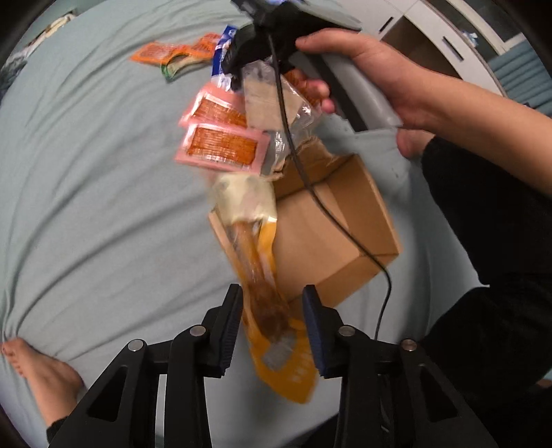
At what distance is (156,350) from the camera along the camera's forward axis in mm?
63

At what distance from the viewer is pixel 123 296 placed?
215 mm

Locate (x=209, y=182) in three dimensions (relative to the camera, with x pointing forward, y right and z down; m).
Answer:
(0.258, -0.082, -0.067)

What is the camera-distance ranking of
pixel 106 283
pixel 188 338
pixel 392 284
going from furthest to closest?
pixel 392 284, pixel 106 283, pixel 188 338

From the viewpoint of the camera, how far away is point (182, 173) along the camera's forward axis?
0.818ft

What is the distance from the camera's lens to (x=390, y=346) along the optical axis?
6.9cm

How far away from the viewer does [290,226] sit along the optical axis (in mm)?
283

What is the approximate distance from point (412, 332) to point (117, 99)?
734mm

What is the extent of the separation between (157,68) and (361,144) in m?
0.41

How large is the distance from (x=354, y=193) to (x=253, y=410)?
0.37 m

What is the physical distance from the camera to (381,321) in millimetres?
343

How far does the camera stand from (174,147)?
24.9 cm

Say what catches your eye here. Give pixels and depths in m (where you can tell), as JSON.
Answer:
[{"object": "brown cardboard box", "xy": [363, 215], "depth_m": 0.275}, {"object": "yellow snack packet", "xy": [262, 275]}]

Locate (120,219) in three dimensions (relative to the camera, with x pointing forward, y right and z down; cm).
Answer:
(22.2, -19.7, -1.9)

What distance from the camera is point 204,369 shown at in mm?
62

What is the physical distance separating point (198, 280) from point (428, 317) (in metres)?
0.51

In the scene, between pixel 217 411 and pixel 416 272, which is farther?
pixel 416 272

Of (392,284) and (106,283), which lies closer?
(106,283)
